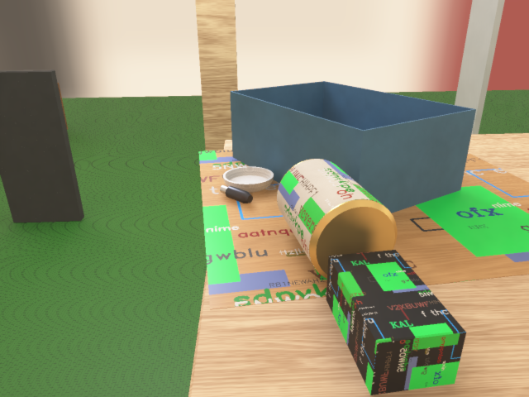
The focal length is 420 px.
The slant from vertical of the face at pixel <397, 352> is 0 deg.
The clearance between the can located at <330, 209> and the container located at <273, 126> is 0.5 centimetres.
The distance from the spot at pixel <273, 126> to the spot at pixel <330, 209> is 24.2 centimetres.
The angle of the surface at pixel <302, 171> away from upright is 61 deg.
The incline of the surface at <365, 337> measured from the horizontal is 90 deg.
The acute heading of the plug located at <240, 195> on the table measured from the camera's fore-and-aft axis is 47 deg.
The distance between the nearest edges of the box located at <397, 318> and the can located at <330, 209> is 1.3 centimetres.
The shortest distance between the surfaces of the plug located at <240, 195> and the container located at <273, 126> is 6.1 centimetres.
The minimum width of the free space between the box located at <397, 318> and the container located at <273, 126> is 11.6 centimetres.
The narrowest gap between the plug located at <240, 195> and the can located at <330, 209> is 6.8 centimetres.
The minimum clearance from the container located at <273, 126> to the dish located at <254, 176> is 0.5 centimetres.
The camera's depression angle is 24 deg.
